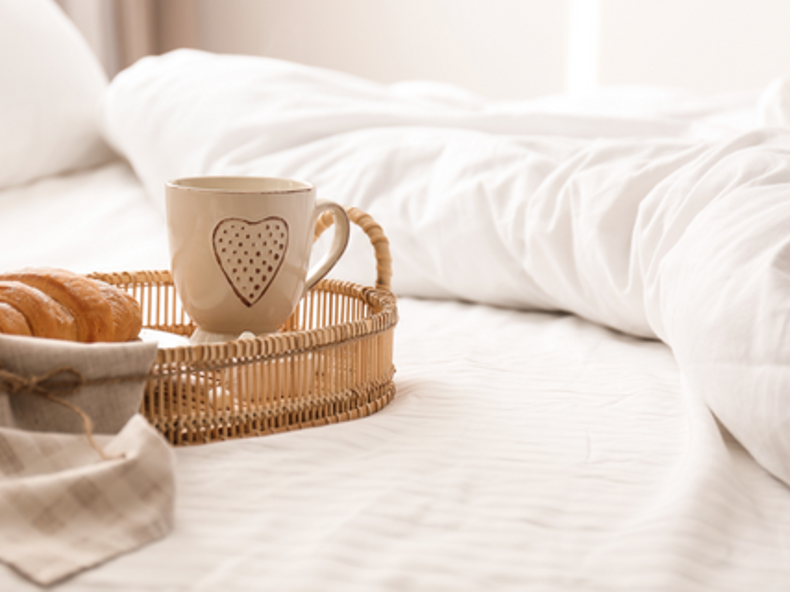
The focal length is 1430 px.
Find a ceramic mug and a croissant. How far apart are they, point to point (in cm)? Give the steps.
Ceramic mug: at (245, 250), depth ≈ 99.1 cm
Croissant: at (49, 308), depth ≈ 92.7 cm
Offset in the image plane ≈ 12.9 cm
Depth offset = 99.1 − 92.7 = 6.4 cm
Total distance = √(offset in the image plane² + depth offset²) = √(12.9² + 6.4²) = 14.4 cm
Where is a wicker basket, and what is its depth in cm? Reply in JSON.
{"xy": [180, 382], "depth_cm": 91.0}
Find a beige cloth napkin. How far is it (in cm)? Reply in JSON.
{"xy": [19, 446], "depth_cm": 82.4}
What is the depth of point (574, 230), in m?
1.235
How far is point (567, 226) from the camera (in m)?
1.247
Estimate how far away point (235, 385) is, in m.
0.935
